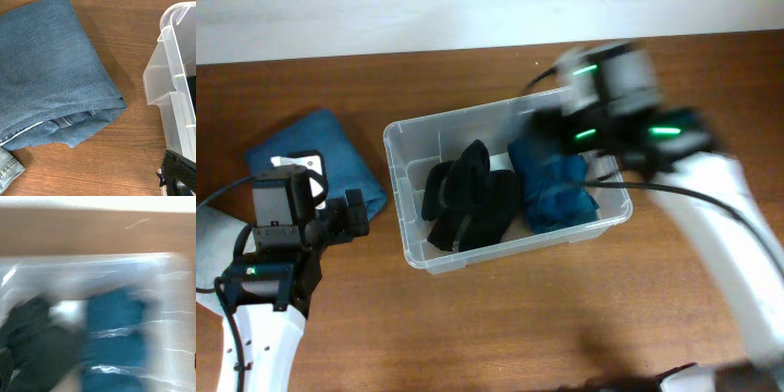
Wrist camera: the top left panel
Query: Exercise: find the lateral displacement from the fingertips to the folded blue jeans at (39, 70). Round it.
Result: left 6 centimetres
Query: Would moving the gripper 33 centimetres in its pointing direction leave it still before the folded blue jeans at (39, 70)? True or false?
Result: false
